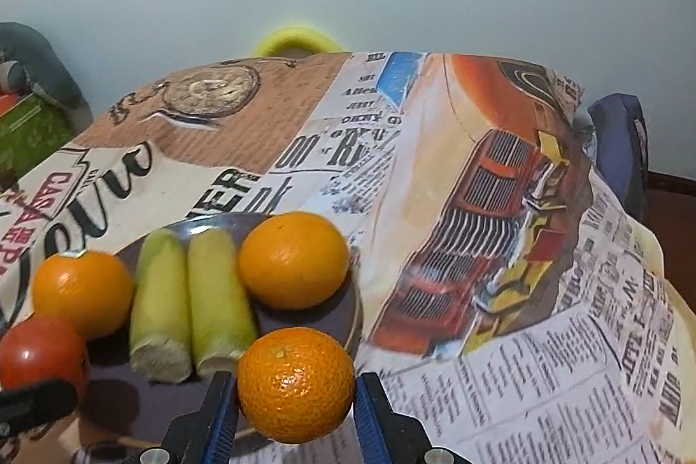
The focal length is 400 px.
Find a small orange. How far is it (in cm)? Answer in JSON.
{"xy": [295, 377], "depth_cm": 11.0}
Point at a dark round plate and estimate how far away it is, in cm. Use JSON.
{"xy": [128, 406], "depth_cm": 20.5}
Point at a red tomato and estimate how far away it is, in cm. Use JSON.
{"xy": [40, 349], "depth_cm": 14.3}
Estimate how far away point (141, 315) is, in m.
0.207
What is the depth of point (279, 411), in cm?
10.8
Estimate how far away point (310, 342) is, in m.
0.117
